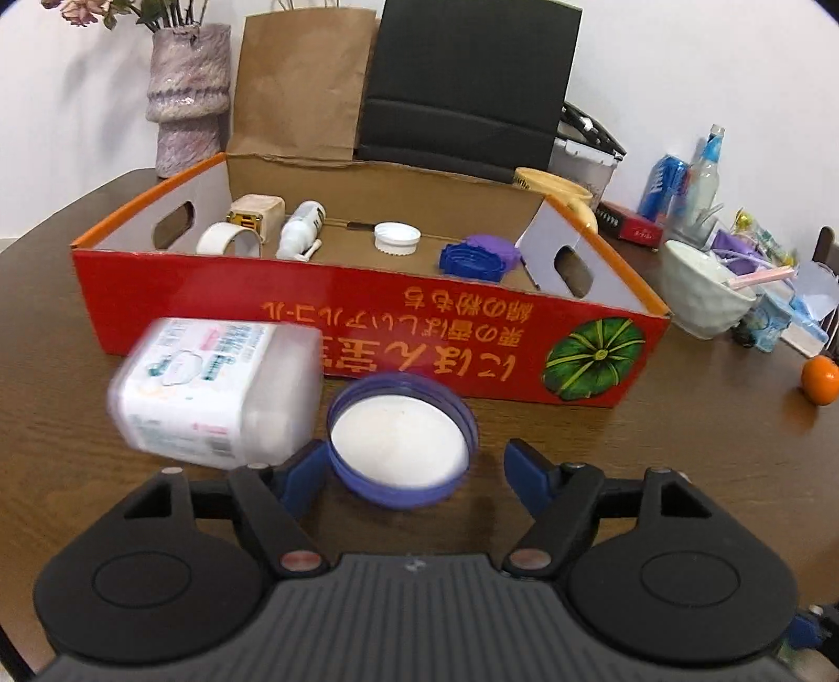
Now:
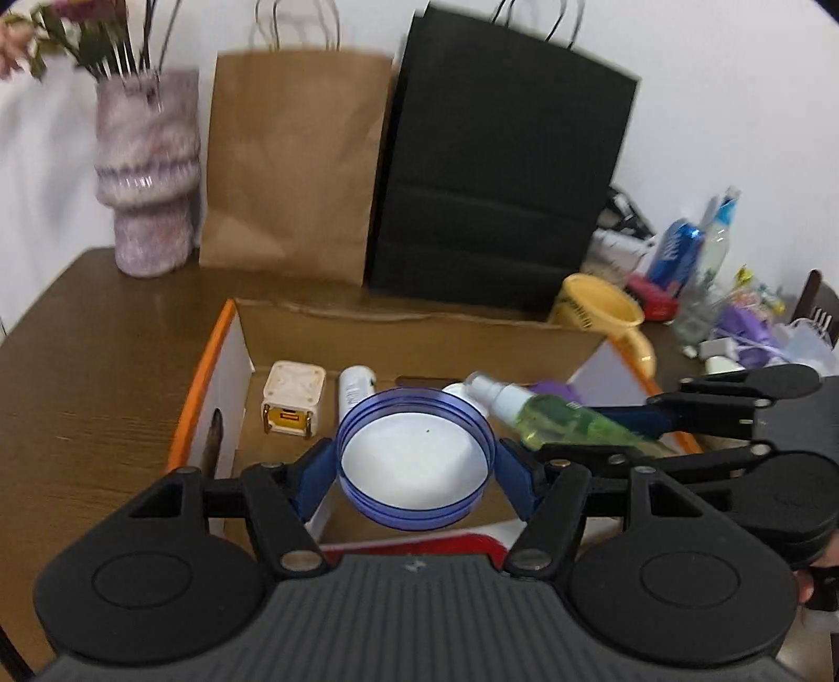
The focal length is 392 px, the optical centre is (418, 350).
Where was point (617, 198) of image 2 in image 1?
[582, 119]
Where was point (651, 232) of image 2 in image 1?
[618, 150]
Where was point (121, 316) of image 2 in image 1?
hidden
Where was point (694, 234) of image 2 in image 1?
[677, 165]
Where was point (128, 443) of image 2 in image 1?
hidden
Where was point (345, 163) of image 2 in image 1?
[337, 89]
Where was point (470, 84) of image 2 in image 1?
[430, 21]
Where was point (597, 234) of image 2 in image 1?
[557, 143]
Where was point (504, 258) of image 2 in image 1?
[469, 161]
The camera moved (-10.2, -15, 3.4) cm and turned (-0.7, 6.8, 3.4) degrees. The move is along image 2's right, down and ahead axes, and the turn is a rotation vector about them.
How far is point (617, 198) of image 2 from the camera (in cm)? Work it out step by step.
In image 1: (582, 119)
Lens distortion: too large to triangulate
Depth by eye ≈ 44.8 cm
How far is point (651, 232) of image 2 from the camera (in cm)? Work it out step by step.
In image 1: (618, 150)
Lens distortion: too large to triangulate
Depth by eye ≈ 46.5 cm
